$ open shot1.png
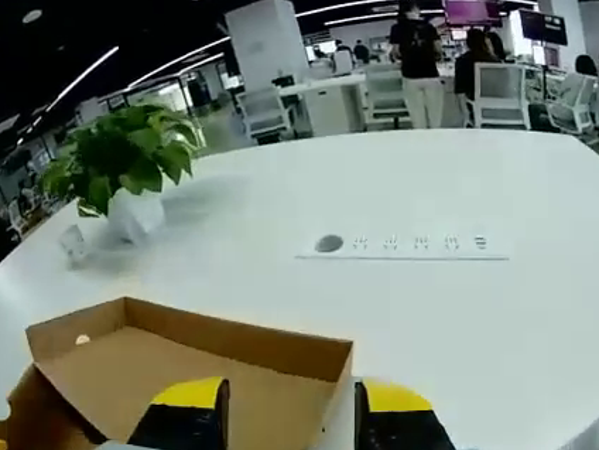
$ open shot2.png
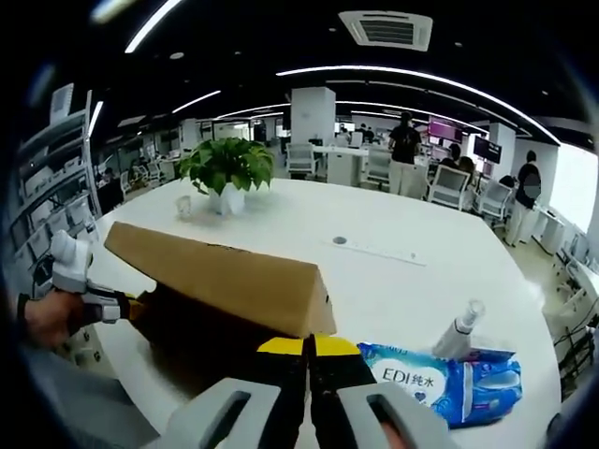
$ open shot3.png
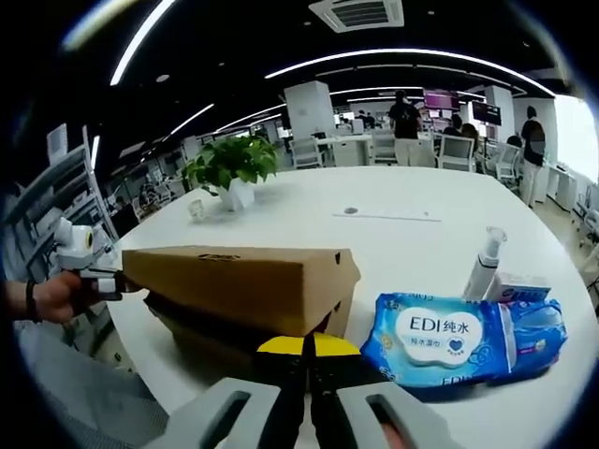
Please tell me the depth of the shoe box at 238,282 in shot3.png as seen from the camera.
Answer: 3.8 inches
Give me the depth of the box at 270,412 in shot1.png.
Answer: 7.8 inches
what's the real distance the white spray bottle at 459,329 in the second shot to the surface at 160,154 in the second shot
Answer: 249.2 inches
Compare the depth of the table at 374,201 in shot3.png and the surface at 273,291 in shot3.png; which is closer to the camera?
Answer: the surface at 273,291 in shot3.png
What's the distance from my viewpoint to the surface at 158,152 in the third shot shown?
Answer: 163.7 inches
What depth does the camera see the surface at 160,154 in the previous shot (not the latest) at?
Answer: 158.2 inches
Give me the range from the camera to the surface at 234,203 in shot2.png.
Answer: 28.3 inches
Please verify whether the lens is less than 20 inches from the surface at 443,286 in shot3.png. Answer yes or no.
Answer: yes
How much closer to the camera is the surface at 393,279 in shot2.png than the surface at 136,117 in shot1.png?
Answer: 4.3 inches
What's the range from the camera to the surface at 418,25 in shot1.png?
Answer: 77.8 inches
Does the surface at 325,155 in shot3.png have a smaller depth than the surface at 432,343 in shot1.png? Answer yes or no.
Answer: no
